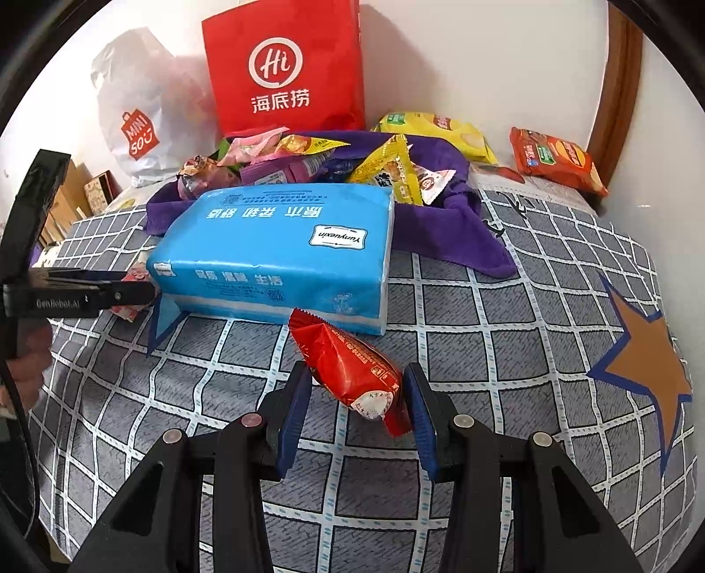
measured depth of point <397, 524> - 3.6 inches
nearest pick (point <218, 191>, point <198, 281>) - point <198, 281>
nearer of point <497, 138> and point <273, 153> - point <273, 153>
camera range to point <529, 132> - 13.1 inches
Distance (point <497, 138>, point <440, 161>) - 9.0 inches
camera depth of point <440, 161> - 11.3 inches
